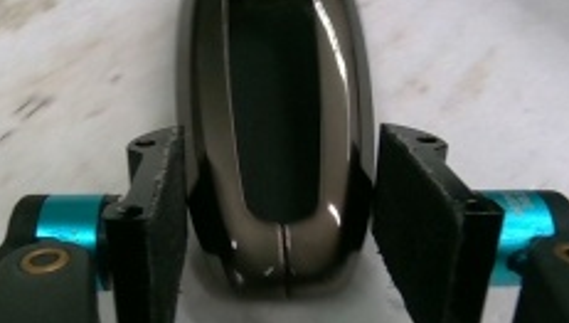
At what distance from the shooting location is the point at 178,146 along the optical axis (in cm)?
9.6

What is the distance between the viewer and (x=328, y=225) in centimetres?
9.5

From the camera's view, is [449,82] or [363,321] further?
[449,82]

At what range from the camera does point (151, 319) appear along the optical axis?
7.2cm

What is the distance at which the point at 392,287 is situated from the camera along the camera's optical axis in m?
0.110

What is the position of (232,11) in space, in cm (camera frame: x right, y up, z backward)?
(-1.1, 3.1, -11.2)

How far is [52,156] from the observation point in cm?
12.1

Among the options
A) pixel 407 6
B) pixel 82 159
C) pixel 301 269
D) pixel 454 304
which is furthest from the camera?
pixel 407 6

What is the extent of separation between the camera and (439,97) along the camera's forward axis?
5.16 inches

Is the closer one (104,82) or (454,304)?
(454,304)

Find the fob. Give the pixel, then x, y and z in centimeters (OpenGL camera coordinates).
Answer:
(277, 114), at (-0.2, 0.9, -10.4)

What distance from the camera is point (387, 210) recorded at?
96 millimetres

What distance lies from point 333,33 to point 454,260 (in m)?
0.051

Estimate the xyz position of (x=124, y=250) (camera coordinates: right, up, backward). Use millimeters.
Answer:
(-22, -12, -70)

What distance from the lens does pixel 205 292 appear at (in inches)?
4.27

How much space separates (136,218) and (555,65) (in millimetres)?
112

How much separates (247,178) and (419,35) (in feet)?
0.217

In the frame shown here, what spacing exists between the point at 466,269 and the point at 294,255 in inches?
1.18
